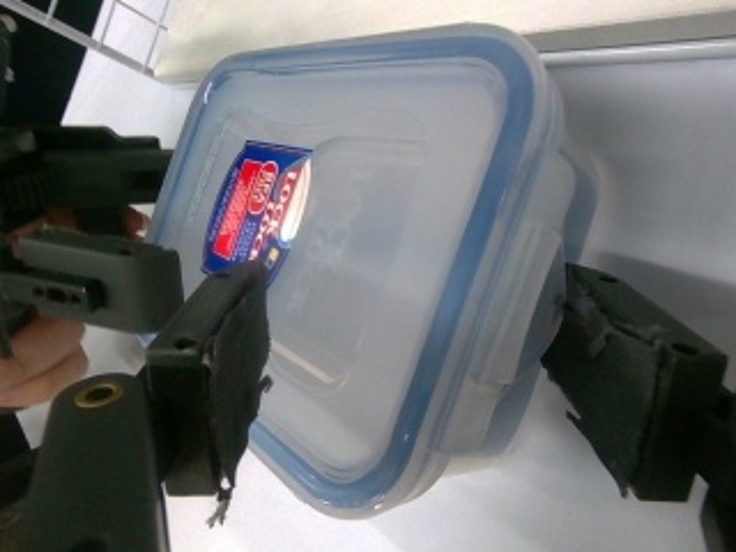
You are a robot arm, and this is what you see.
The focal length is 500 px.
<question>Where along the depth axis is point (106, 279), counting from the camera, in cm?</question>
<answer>The depth is 11.9 centimeters.</answer>
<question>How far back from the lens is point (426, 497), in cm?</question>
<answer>13.2 centimeters, roughly.</answer>
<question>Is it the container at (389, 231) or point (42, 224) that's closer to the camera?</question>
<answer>The container at (389, 231) is nearer the lens.</answer>
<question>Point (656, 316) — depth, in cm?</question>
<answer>Its depth is about 7.4 centimeters.</answer>
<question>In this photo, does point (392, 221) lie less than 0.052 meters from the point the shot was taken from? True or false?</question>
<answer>False.</answer>
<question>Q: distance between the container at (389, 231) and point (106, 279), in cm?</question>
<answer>About 7.8 centimeters, straight-line.</answer>
